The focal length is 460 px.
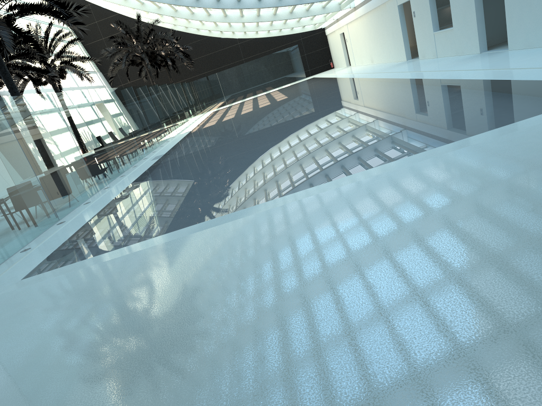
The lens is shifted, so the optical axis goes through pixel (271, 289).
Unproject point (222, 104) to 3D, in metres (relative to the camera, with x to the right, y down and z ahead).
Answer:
(-4.18, -15.73, 39.43)

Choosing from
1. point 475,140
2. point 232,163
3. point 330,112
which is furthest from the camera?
point 330,112

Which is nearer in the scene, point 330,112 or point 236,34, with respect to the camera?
point 330,112

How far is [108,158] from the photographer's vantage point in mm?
14294

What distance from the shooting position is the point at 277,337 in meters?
2.94

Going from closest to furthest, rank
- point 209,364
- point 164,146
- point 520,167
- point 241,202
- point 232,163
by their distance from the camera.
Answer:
point 209,364 → point 520,167 → point 241,202 → point 232,163 → point 164,146

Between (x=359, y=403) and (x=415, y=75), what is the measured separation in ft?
49.5

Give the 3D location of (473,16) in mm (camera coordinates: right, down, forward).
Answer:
(6105, -8194, 13878)

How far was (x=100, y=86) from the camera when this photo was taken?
37129 millimetres

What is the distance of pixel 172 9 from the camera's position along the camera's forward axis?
26.7 metres

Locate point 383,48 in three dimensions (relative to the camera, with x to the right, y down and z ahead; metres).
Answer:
(5.86, -12.54, 24.04)

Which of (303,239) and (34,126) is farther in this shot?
(34,126)

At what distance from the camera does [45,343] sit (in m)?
4.05

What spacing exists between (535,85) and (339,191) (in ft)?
15.4

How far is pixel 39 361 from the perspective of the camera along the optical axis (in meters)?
3.74

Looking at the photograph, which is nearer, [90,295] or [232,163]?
[90,295]

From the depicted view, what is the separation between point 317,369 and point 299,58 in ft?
134

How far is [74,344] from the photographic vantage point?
12.6ft

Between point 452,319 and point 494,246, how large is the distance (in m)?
0.90

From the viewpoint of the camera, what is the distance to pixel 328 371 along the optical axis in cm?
245

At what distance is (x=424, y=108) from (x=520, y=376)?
810 cm

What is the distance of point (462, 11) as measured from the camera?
14.5 metres

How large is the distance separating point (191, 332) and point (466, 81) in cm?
992
